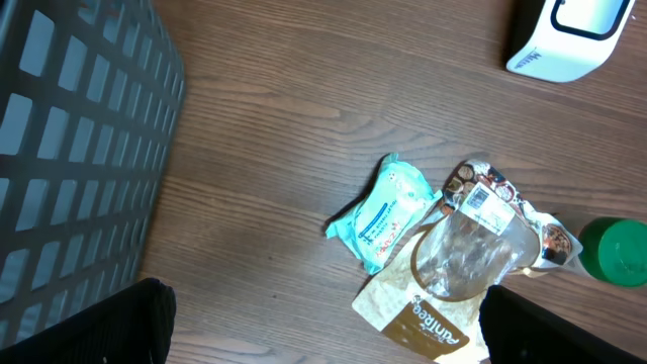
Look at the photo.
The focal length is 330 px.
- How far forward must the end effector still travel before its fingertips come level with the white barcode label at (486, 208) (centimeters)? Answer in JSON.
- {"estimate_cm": 23.8}
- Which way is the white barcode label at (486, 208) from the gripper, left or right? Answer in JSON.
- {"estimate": "right"}
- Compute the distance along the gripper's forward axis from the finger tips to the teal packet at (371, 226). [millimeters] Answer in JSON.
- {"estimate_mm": 227}
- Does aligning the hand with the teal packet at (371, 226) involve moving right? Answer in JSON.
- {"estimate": true}
